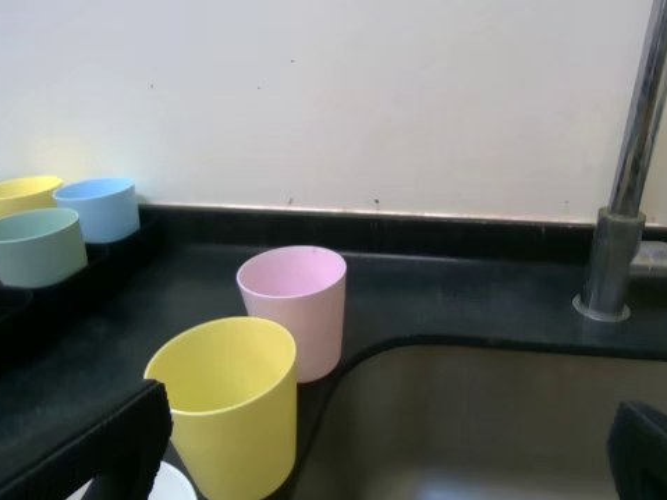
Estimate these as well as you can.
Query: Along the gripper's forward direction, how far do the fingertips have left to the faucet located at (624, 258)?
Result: 0.260 meters
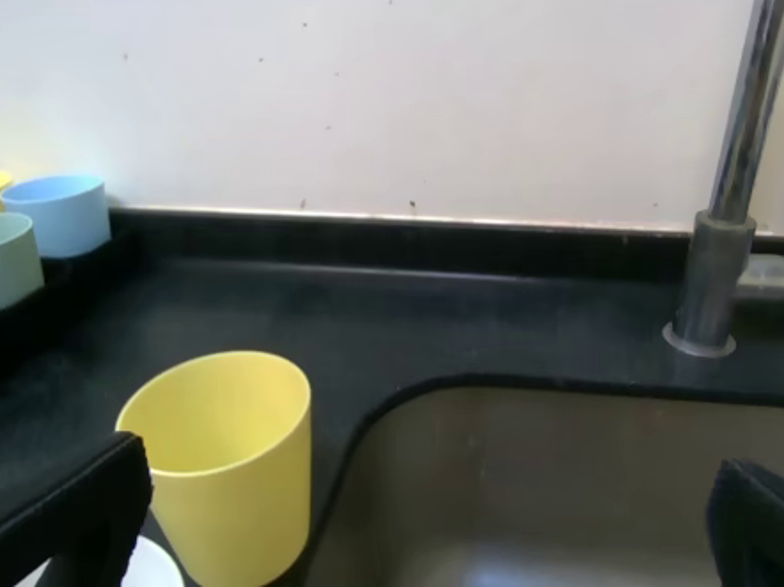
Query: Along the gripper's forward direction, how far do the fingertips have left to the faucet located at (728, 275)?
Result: 0.261 meters
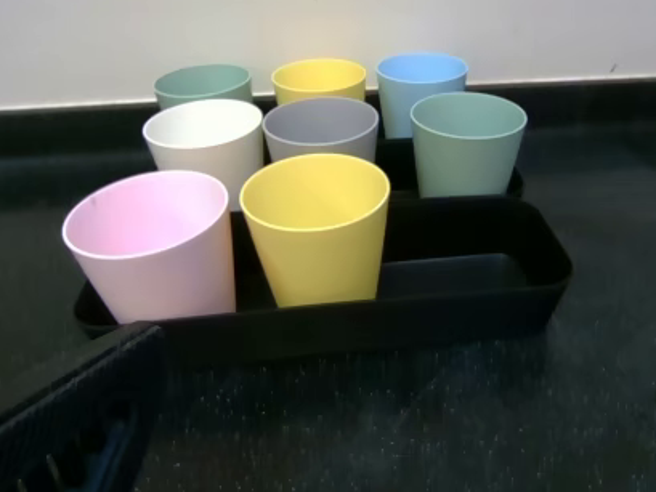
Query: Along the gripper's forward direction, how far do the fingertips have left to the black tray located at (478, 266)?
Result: 0.219 meters
